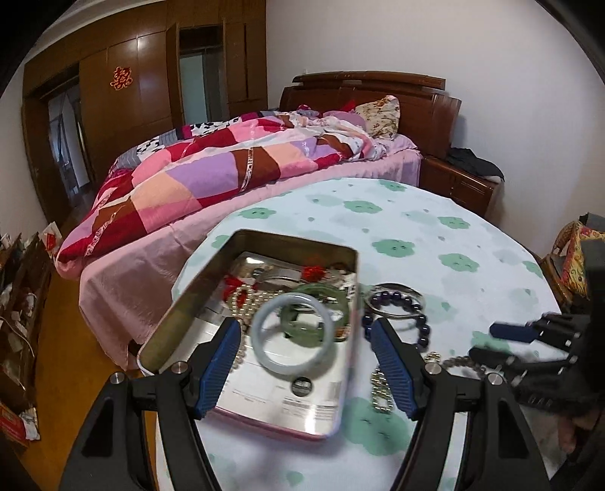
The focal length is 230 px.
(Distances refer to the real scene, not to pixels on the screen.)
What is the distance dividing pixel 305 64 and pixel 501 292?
2901 millimetres

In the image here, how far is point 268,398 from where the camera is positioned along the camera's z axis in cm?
15.7

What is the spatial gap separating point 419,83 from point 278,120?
1.065 metres

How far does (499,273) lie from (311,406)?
1.063 feet

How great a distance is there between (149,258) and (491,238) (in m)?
0.857

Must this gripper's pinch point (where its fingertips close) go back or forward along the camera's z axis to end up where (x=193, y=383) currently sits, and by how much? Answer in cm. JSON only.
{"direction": "back", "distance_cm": 6.4}

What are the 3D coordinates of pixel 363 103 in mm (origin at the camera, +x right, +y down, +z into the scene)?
(460, -1247, 1498)

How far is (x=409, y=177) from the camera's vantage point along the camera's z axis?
125.9 centimetres

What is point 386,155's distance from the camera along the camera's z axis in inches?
47.14

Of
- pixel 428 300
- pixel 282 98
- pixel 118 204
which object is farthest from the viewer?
pixel 282 98

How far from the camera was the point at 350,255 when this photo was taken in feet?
0.828

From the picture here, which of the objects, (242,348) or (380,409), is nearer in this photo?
(380,409)

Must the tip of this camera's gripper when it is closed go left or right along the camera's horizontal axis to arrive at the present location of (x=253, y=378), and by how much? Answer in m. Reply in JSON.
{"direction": "left", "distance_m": 0.041}

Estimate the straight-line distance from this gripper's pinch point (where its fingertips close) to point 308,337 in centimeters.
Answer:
7.3

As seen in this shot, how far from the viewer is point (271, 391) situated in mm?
162

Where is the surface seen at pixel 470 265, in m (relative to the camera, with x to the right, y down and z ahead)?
(0.244, 0.007, 0.282)

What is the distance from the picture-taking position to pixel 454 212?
389mm

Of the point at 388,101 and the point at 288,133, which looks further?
the point at 388,101

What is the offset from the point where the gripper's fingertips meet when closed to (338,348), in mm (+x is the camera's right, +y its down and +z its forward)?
(30, 43, 63)

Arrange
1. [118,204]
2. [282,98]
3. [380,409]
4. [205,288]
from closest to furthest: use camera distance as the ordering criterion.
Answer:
1. [380,409]
2. [205,288]
3. [118,204]
4. [282,98]

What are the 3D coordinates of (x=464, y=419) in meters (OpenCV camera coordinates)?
(0.139, 0.138, 0.130)

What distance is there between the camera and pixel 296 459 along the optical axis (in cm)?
11.8

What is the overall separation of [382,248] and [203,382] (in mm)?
293

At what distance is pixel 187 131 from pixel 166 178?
1.231 metres

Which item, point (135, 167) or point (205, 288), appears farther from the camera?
point (135, 167)

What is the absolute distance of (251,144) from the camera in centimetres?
92.4

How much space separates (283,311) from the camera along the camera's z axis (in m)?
0.214
